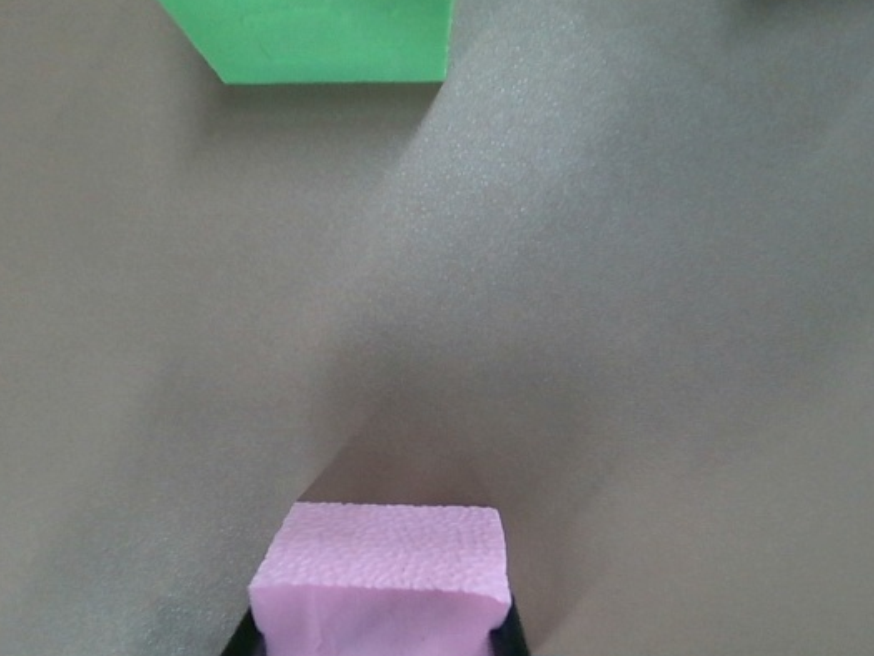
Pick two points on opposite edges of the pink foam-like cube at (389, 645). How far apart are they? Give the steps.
Actual span ≈ 4.7 cm
Edge pixels: (267, 645), (486, 645)
Apparent span = 486 - 267 = 219 px
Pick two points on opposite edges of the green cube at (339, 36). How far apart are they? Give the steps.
Actual span ≈ 6.0 cm
Edge pixels: (187, 36), (448, 36)
Apparent span = 448 - 187 = 261 px
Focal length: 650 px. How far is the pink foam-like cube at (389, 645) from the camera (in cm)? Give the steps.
Distance = focal length · actual span / apparent span = 650 · 4.7 / 219 = 13.9 cm
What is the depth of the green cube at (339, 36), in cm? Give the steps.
Distance = focal length · actual span / apparent span = 650 · 6.0 / 261 = 14.9 cm
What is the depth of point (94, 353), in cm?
18.7
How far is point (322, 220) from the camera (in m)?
0.183
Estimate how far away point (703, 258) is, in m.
0.184
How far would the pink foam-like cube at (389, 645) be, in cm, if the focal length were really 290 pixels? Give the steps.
Distance = focal length · actual span / apparent span = 290 · 4.7 / 219 = 6.2 cm
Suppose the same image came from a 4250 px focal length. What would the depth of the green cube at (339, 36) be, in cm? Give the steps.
Distance = focal length · actual span / apparent span = 4250 · 6.0 / 261 = 97.7 cm
